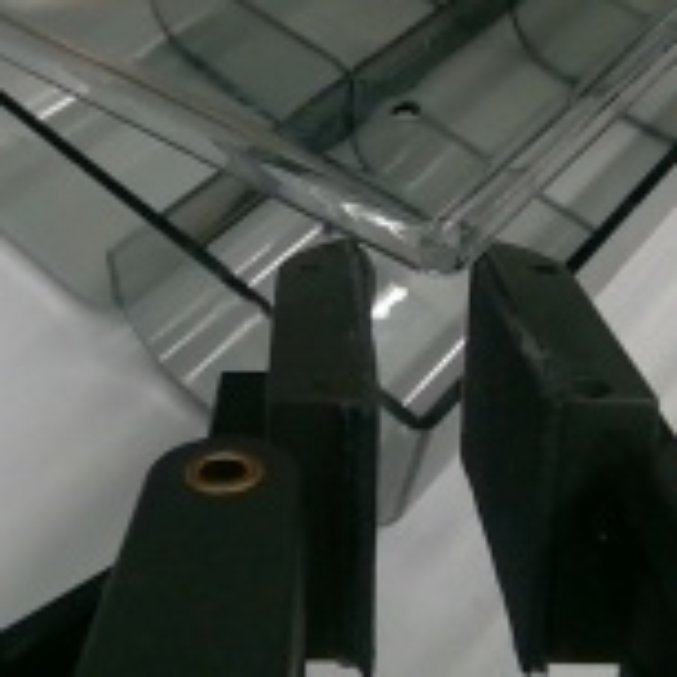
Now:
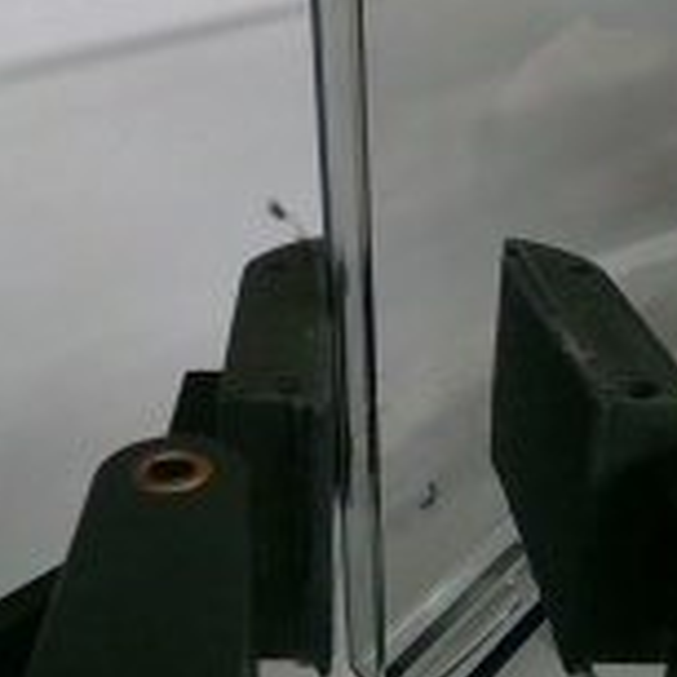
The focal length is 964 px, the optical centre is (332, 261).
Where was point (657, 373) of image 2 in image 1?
on the gripper
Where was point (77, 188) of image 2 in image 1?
out of view
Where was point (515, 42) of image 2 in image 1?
out of view
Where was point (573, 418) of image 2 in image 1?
on the gripper
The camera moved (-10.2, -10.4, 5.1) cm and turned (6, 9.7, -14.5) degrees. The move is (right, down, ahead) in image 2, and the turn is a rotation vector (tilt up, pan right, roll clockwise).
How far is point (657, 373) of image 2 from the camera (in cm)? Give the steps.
Match in image 1: it moves with the camera, so can't triangulate
Depth ≈ 7.7 cm
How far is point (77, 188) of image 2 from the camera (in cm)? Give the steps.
Match in image 1: out of view, so can't triangulate
Depth ≈ 20.1 cm
